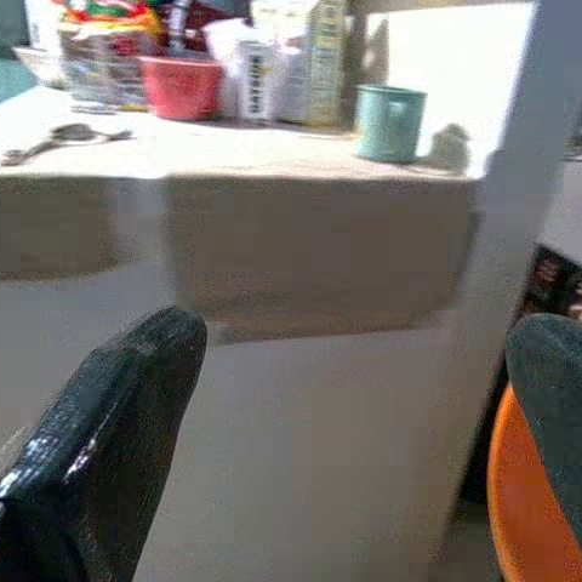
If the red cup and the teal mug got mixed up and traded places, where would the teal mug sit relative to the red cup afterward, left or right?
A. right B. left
B. left
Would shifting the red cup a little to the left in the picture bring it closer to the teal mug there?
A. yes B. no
B. no
